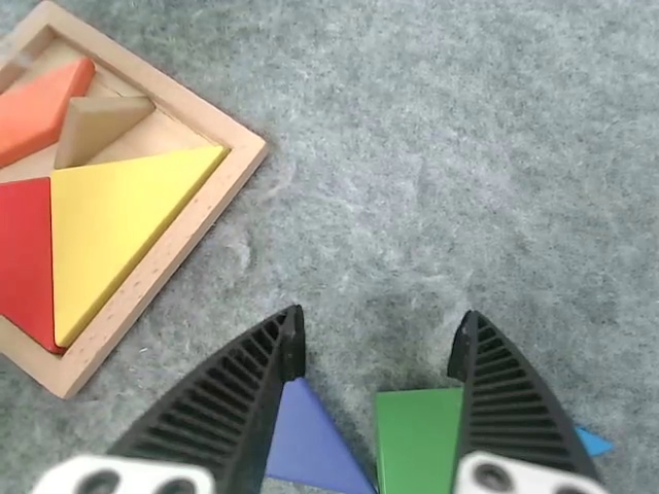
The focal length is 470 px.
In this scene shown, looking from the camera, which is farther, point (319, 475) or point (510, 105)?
point (510, 105)

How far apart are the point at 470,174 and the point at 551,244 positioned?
4.5 centimetres

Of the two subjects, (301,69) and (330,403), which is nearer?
(330,403)

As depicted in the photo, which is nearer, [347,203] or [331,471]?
[331,471]

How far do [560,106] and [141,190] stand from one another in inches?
7.41

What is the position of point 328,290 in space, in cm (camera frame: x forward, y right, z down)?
(19.4, 0.2, 2.0)

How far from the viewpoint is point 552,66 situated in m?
0.218

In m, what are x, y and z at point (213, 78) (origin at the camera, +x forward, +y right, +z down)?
(0.218, -0.052, -0.076)

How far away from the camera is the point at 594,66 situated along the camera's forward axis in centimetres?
21.8

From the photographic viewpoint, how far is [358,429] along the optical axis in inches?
7.11

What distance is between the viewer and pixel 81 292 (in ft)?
0.609

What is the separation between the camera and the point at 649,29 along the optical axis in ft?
0.730

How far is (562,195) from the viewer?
0.202 meters

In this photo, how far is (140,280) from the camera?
18.8cm

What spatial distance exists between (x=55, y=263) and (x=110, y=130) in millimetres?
61

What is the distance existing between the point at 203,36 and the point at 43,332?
0.489 ft

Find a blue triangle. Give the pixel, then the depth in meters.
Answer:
(310, 444), 0.173 meters

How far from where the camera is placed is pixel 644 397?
0.596 ft
